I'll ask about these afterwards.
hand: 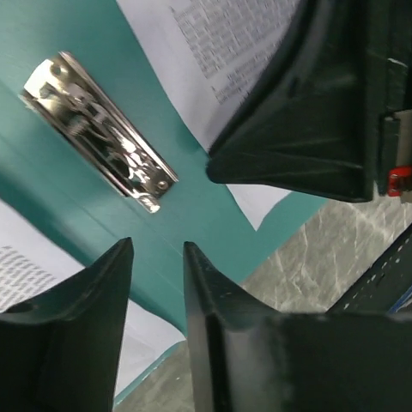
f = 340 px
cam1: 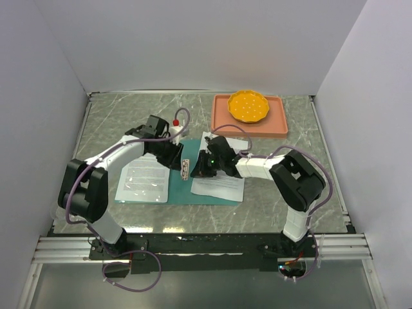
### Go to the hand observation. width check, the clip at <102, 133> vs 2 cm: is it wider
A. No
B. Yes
B

